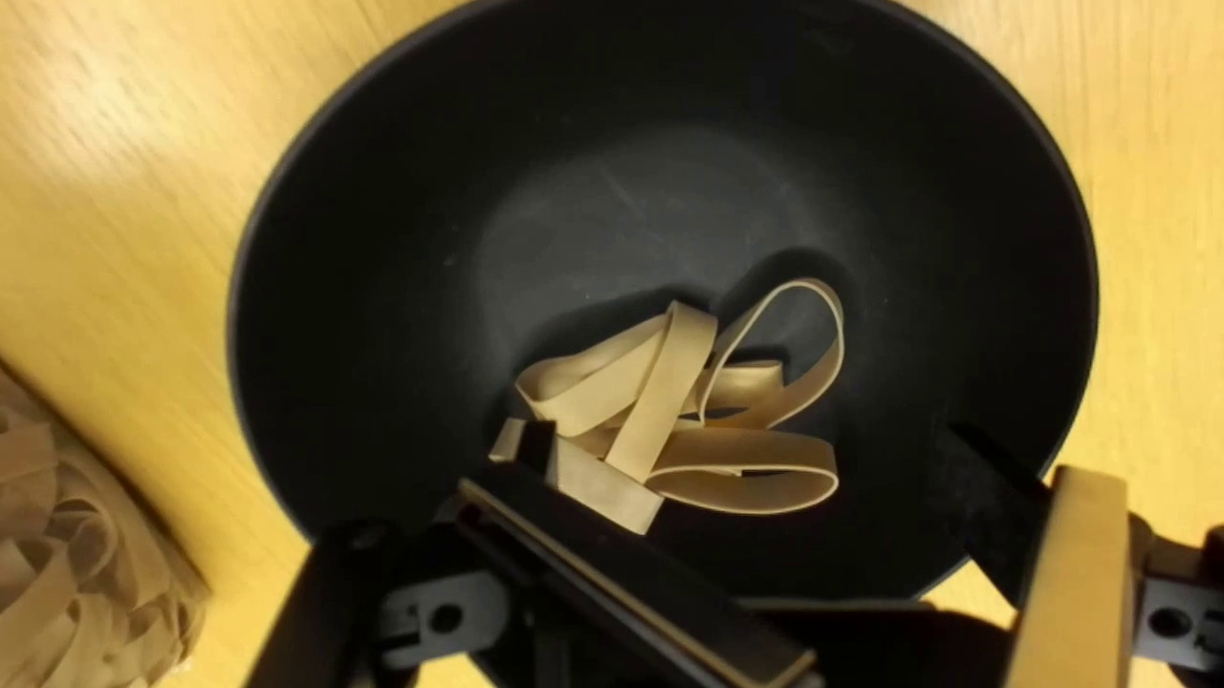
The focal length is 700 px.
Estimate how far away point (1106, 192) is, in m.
0.184
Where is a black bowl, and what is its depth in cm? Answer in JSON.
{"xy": [593, 159], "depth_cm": 17.4}
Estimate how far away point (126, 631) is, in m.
0.215
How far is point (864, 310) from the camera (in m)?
0.190
